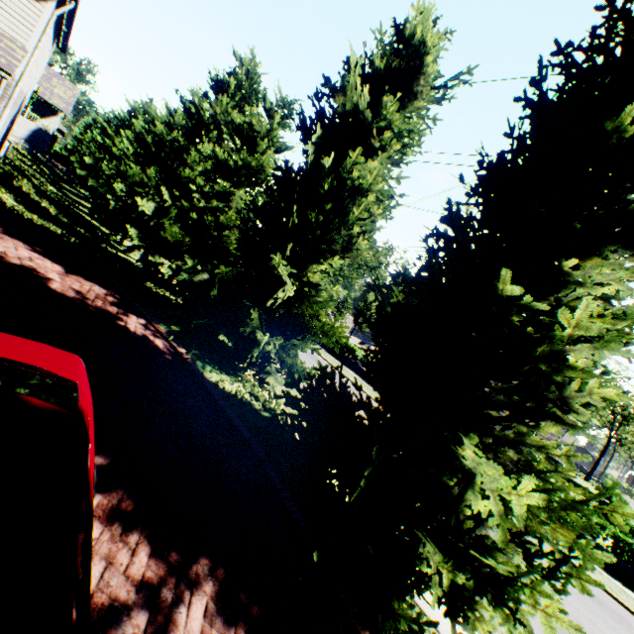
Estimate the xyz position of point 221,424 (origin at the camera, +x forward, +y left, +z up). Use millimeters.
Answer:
(5465, 1648, -1853)

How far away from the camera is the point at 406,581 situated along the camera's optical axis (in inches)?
130

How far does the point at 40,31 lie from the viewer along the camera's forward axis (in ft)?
33.2

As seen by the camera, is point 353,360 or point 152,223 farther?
point 353,360

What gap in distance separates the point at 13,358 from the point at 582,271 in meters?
6.10

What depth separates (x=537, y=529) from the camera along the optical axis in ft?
11.2

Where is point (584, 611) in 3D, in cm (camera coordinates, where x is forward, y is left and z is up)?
(973, -823, -905)

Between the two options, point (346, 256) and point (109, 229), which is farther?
point (109, 229)

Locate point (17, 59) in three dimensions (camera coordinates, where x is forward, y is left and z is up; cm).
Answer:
(970, 917, 787)

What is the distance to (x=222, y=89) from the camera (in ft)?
50.2

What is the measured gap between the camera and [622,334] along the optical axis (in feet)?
12.4

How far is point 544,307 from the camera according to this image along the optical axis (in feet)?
11.0

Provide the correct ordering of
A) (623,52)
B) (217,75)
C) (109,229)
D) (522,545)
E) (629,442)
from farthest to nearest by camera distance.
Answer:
1. (629,442)
2. (109,229)
3. (217,75)
4. (623,52)
5. (522,545)

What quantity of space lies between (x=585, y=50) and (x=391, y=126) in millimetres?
3704

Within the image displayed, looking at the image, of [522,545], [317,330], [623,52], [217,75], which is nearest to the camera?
[522,545]

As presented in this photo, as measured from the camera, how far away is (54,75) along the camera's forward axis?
4444 centimetres

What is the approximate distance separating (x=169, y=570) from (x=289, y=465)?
2.57 m

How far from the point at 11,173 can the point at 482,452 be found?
1906cm

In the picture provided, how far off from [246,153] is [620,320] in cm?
1257

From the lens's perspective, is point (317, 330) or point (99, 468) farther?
point (317, 330)

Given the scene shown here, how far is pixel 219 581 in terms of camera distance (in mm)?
3273

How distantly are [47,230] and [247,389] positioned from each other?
765 cm

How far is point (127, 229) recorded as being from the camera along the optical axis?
15.4 metres
